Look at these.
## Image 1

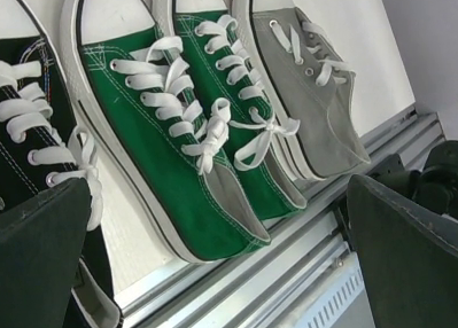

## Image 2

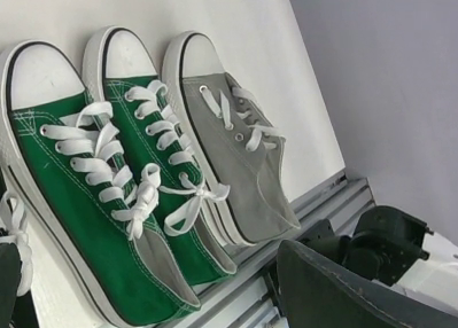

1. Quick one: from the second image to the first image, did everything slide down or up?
up
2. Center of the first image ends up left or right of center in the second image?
left
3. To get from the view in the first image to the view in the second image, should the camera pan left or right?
right
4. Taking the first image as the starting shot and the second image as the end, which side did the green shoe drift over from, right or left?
right
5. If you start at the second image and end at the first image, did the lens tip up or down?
down
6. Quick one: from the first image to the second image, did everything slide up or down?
down
